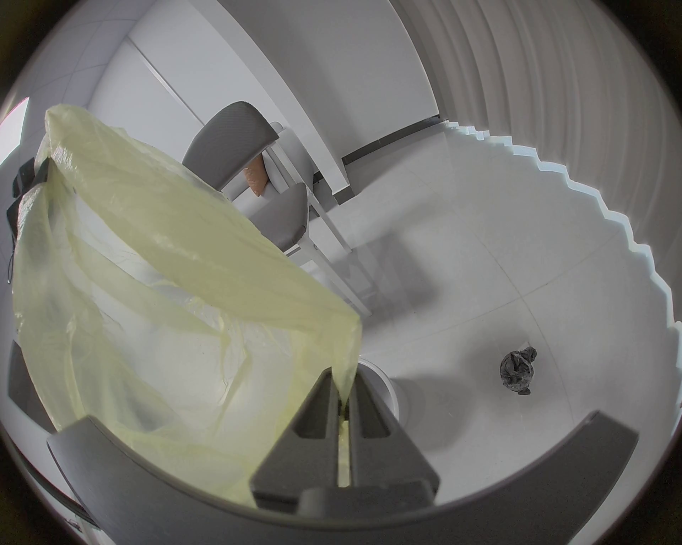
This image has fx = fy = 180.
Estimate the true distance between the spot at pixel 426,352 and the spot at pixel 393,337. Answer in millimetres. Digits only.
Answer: 121
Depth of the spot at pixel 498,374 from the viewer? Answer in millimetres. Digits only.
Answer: 358
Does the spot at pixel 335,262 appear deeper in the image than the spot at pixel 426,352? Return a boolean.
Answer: true
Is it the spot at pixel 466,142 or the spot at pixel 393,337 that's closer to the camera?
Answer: spot at pixel 393,337
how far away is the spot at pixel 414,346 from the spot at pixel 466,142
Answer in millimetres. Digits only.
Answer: 1460
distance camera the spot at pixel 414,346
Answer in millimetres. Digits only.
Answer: 531
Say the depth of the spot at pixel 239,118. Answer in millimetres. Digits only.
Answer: 429
